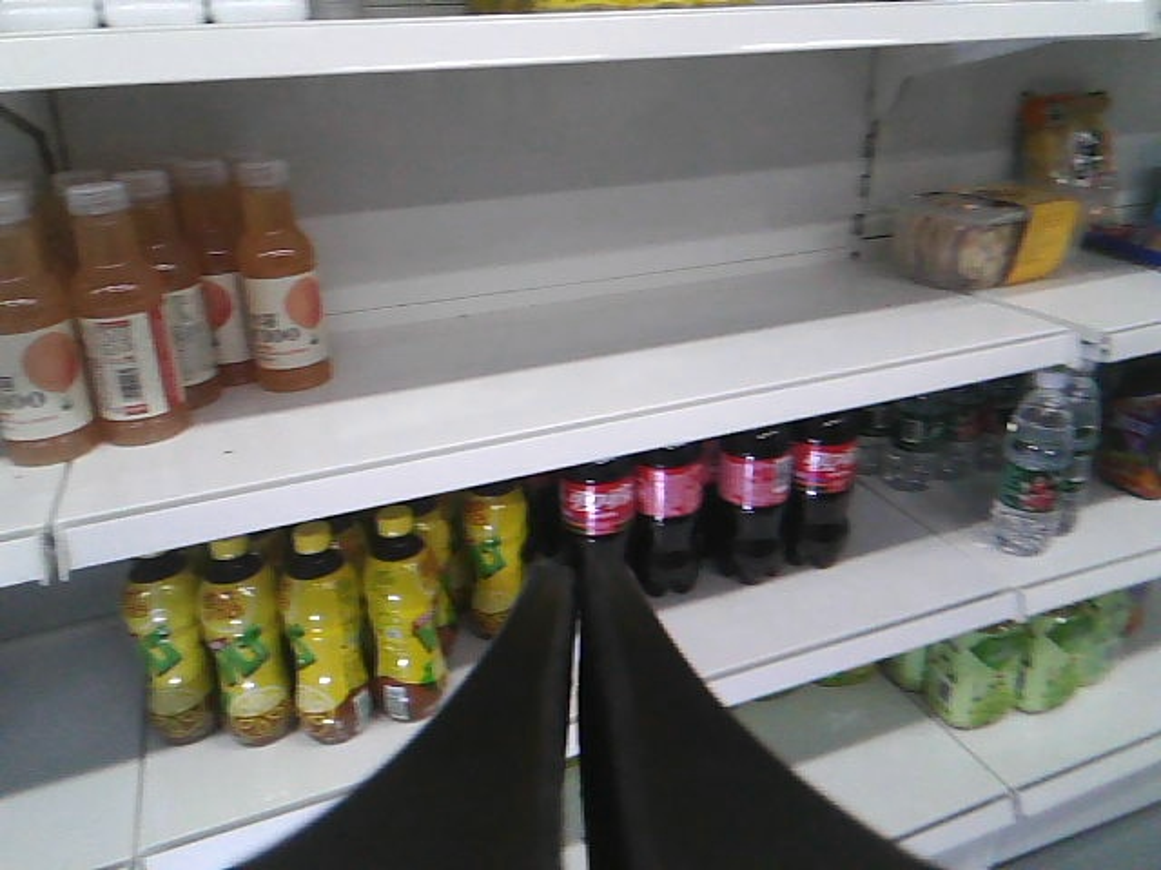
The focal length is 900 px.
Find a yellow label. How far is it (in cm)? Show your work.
Pixel: (401, 588)
Opposite edges: (372, 622), (435, 617)
Apparent span = √((435 − 372)² + (622 − 617)²) = 63 px
True span ≈ 5.5 cm
Distance = focal length × true span ÷ apparent span = 900 × 5.5 ÷ 63 = 78.6 cm
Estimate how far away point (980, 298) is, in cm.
99.5
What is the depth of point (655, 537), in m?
0.966
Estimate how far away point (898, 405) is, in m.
1.170
